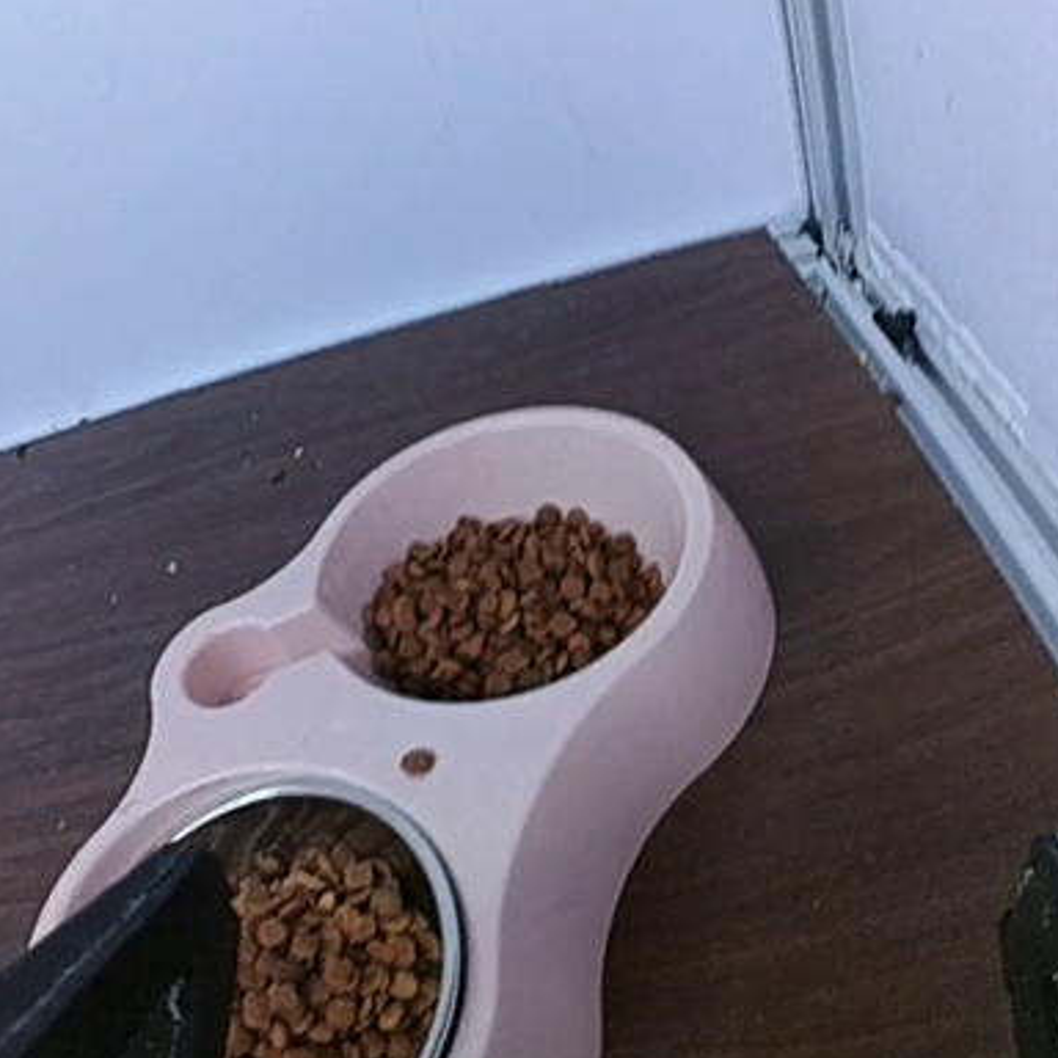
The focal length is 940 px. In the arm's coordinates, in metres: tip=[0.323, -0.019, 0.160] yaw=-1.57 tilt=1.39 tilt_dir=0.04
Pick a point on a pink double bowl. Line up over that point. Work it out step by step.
Pink double bowl: at (530, 797)
Spot straight below the gripper: below the image
Offset right in the image ≈ -0.041 m
Offset up in the image ≈ 0.077 m
Image right, in the arm's axes = (cos(yaw), sin(yaw)) = (cos(-1.57), sin(-1.57)) = (0.001, -1.000)
Image up, in the arm's axes = (-sin(yaw), cos(yaw)) = (1.000, 0.001)
Move = offset right × image right + offset up × image up = -0.041 × (0.001, -1.000) + 0.077 × (1.000, 0.001) = (0.077, 0.041) m
New position = tip + move = (0.323, -0.019) + (0.077, 0.041) = (0.400, 0.022) m
Distance to move = √(0.077² + 0.041²) = 0.087 m
Lined up before moving (within 0.02 m)? 0.087 ≥ 0.02, so no
